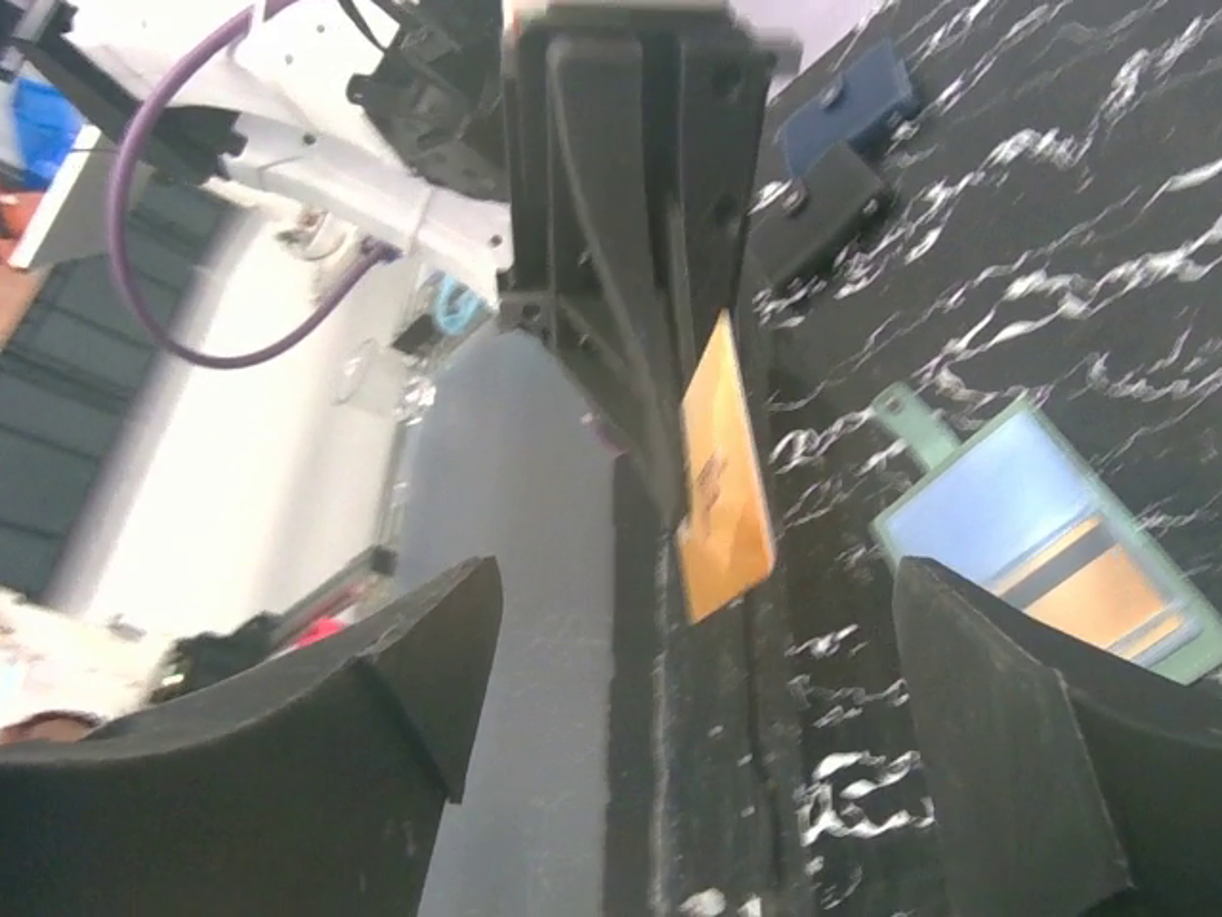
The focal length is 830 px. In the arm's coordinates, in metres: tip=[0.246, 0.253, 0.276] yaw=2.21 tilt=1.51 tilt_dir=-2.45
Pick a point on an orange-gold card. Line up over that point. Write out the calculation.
Orange-gold card: pixel (726, 533)
Spot straight below the gripper: (1140, 810)
Error right in the image ≈ -0.012 m
Error up in the image ≈ 0.025 m
Image right, in the arm's axes = (cos(yaw), sin(yaw)) = (cos(2.21), sin(2.21)) = (-0.597, 0.803)
Image up, in the arm's axes = (-sin(yaw), cos(yaw)) = (-0.803, -0.597)
Move = error right × image right + error up × image up = -0.012 × (-0.597, 0.803) + 0.025 × (-0.803, -0.597) = (-0.013, -0.025) m
New position = tip + move = (0.246, 0.253) + (-0.013, -0.025) = (0.233, 0.228) m
Distance to move = √((-0.013)² + (-0.025)²) = 0.028 m
Lined up before the move (within 0.02 m)? 0.028 ≥ 0.02, so no
